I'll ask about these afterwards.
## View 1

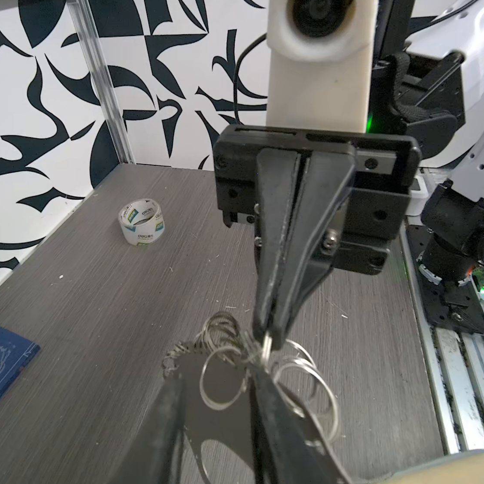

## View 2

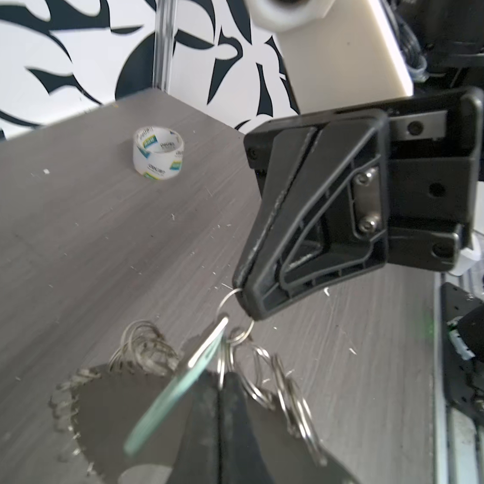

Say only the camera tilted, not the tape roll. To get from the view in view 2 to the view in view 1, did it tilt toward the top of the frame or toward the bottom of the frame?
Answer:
toward the top of the frame
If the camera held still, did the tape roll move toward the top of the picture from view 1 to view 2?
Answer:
yes
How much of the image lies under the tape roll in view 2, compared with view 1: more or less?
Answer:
more
